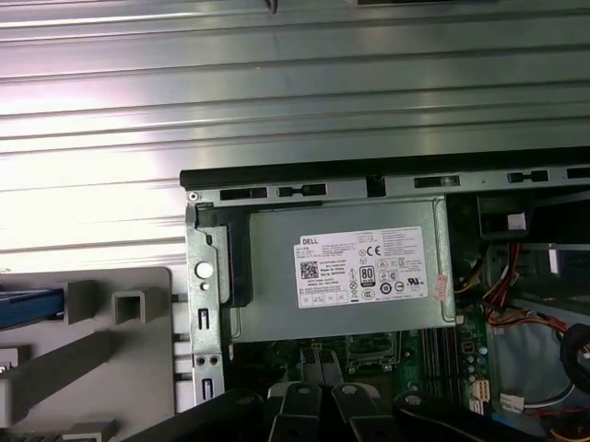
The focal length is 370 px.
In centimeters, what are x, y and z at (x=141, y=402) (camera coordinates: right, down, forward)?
(-15.2, 17.6, 35.9)

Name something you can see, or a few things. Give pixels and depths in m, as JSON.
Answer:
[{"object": "blue plastic strip", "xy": [32, 308], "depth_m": 0.291}, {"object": "grey fixture", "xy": [112, 350], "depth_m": 0.361}]

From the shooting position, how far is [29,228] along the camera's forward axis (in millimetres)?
372

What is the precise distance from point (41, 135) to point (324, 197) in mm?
338

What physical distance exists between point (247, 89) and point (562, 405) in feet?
1.484

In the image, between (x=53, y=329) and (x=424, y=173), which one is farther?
(x=53, y=329)

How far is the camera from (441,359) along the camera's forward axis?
34.9 cm

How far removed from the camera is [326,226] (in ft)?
0.713

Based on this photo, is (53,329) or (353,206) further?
(53,329)

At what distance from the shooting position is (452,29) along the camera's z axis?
1.281 ft

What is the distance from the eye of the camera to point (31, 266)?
37.0cm

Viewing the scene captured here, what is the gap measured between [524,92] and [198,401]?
42.7cm

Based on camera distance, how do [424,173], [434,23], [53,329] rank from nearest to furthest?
[424,173] → [53,329] → [434,23]

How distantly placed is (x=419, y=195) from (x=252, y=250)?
104mm

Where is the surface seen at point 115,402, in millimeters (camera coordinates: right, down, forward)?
(-178, 176, 358)

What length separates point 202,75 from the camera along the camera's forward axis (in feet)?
1.259

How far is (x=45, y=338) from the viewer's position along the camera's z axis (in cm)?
35.7

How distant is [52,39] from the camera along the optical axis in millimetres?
384
